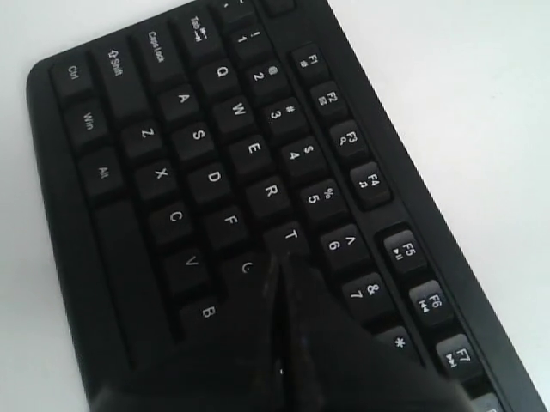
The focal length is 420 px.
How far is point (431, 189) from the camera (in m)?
0.18
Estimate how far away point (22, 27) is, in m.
0.21
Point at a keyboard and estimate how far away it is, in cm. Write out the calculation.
Position in the image: (212, 135)
Edges: (57, 269), (428, 193)
Apparent size = √((428 − 57)² + (269 − 193)²) = 379 px
Real size ≈ 14.6 cm
Distance from the camera = focal length × real size ÷ apparent size = 420 × 14.6 ÷ 379 = 16.2 cm
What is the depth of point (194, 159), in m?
0.17
